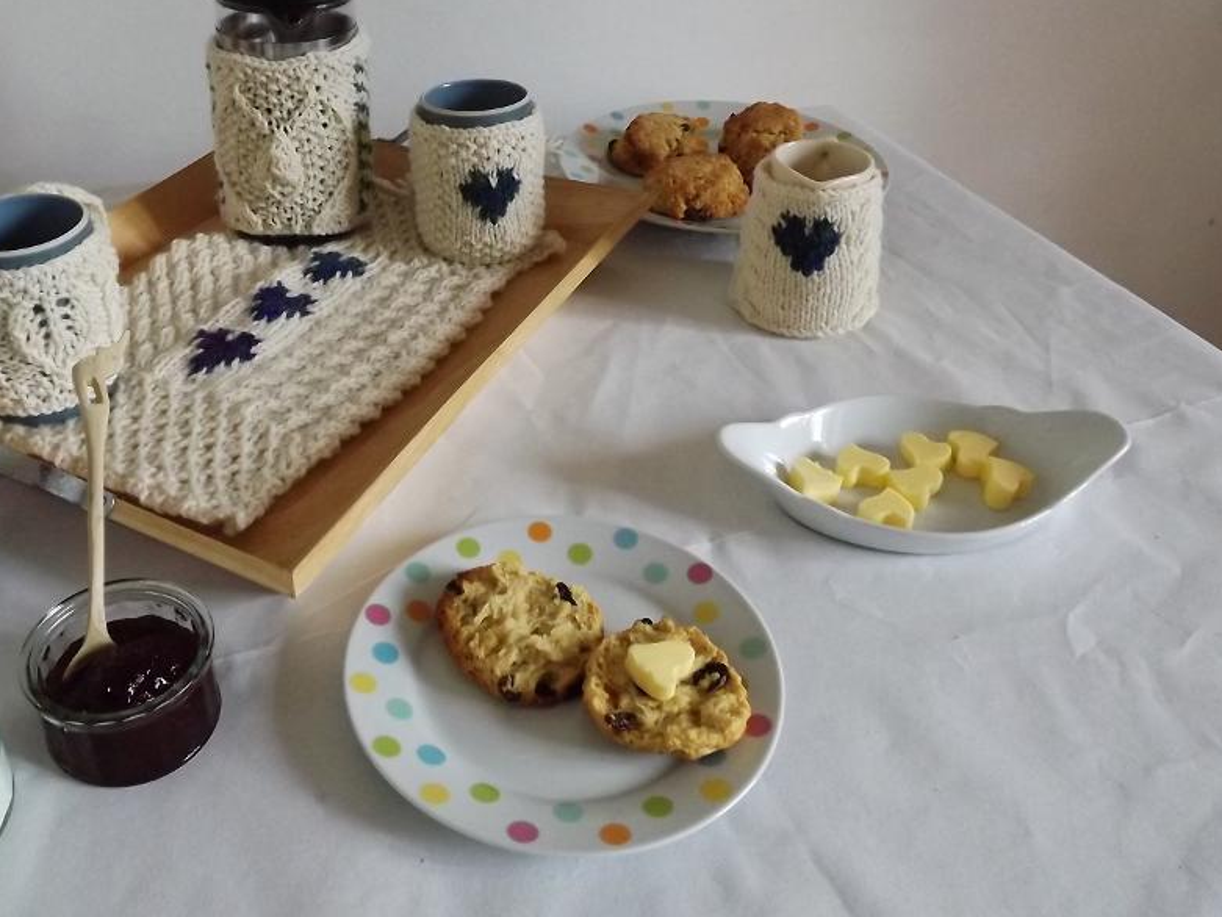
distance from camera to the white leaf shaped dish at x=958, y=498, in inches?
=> 31.4
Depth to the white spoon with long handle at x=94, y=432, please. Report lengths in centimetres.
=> 67.0
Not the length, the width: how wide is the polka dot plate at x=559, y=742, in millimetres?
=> 186
